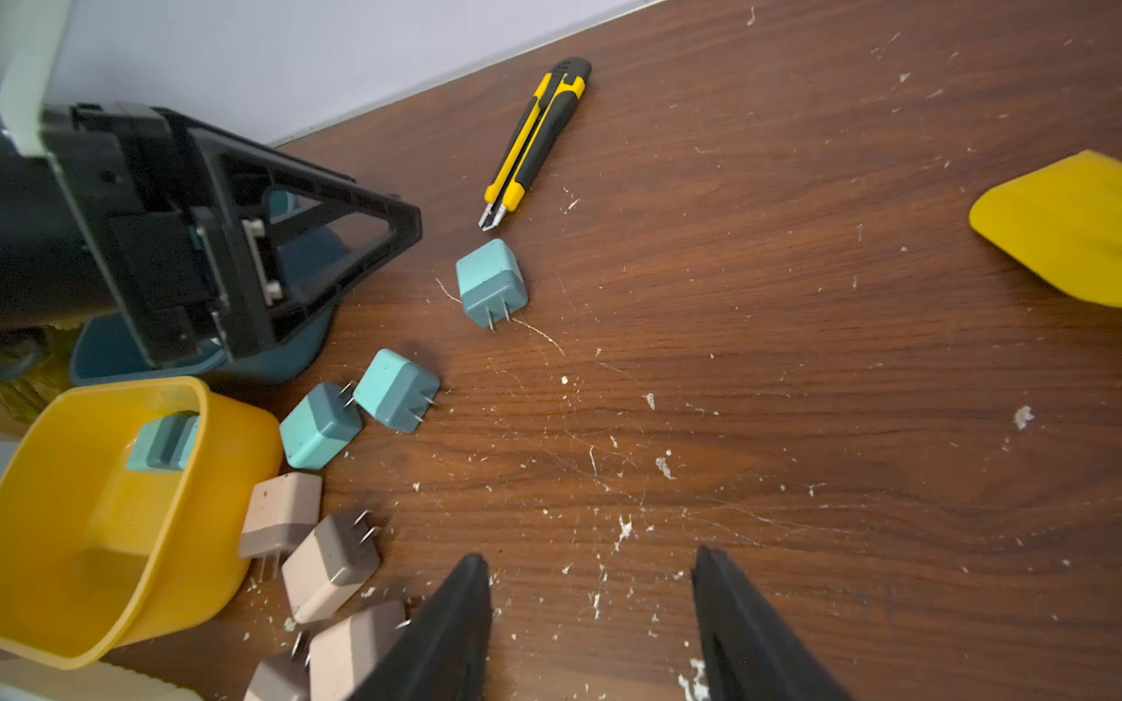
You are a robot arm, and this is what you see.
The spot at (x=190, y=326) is 164 millimeters above the work surface.
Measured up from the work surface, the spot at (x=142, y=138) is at 196 millimeters.
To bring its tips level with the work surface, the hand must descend 130 millimeters.
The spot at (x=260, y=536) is 26 millimeters above the work surface.
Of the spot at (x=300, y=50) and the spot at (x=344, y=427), the spot at (x=344, y=427) is lower.
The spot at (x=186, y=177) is 185 millimeters above the work surface.
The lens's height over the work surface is 232 millimeters.
